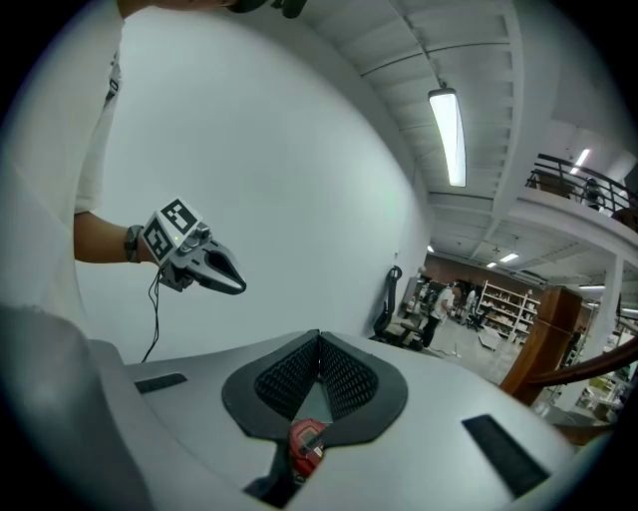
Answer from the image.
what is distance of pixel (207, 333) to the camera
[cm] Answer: 57.3 cm.
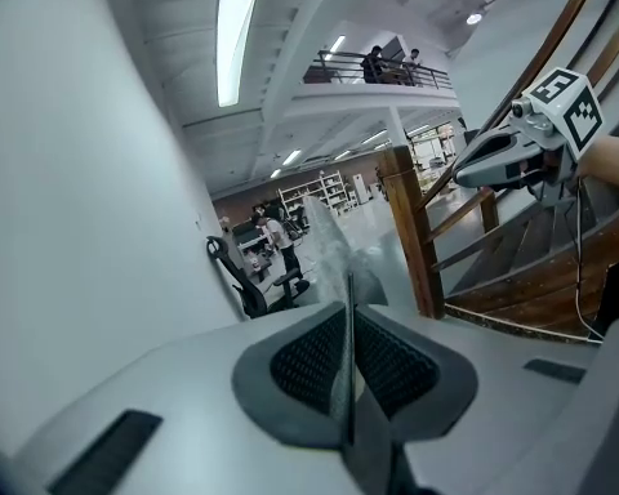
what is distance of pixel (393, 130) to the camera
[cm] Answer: 315.5 cm.
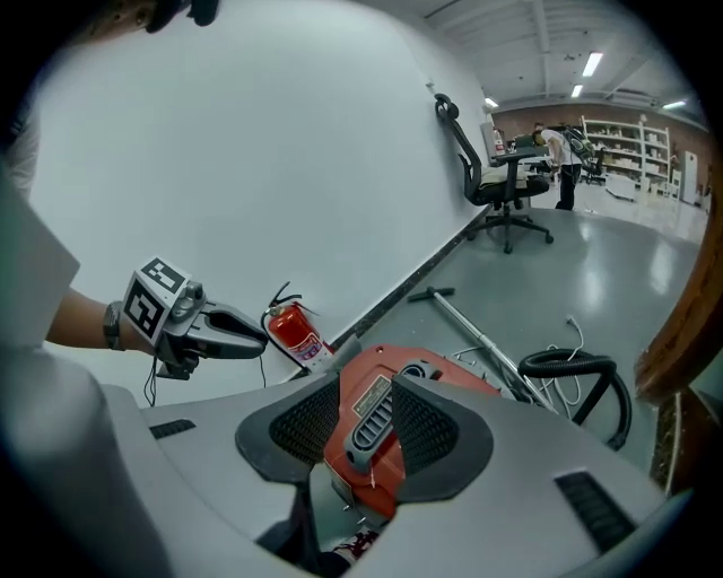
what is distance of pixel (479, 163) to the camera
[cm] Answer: 81.8 cm.
